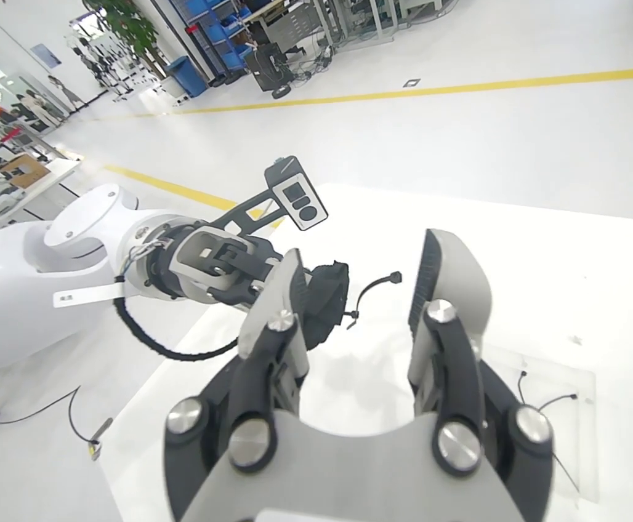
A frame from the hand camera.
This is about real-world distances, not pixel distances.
[request] Between the point at (229,149) and the point at (630,136), how far is it?
[reply] Approx. 3048 millimeters
[request] What depth would a depth sensor at the camera report for the point at (229,149)?
[reply] Approx. 2934 millimeters
[request] Work out how far the point at (416,32) is from the camera's viewpoint.
[reply] Approx. 2727 millimeters
[request] Note to self: check how much farther the point at (362,73) is from the camera than the point at (616,144).
[reply] Approx. 1666 millimeters
[request] Checking: how far is the point at (630,136) from my camera right now?
[reply] Approx. 1032 millimeters
